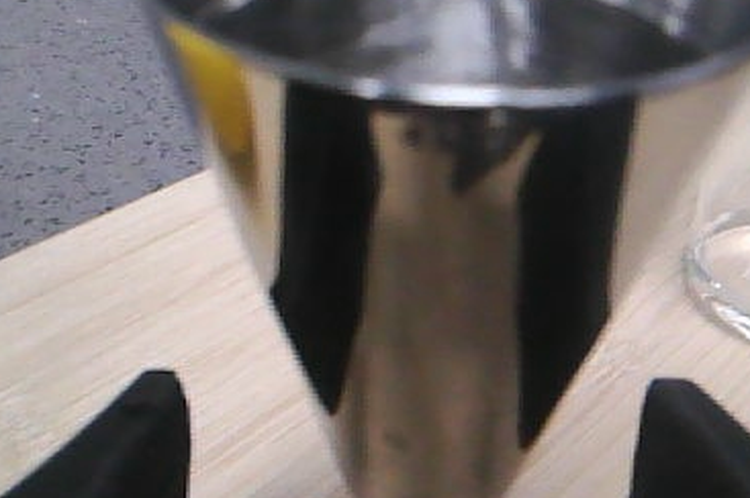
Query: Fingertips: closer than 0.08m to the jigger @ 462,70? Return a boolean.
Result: True
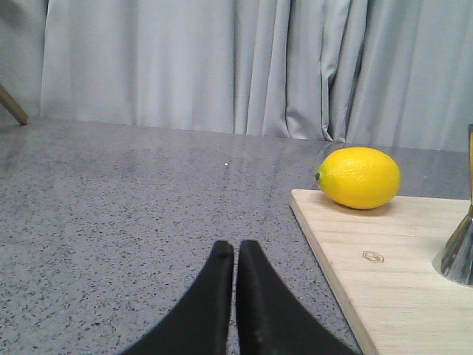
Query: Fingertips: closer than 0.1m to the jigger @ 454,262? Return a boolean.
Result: False
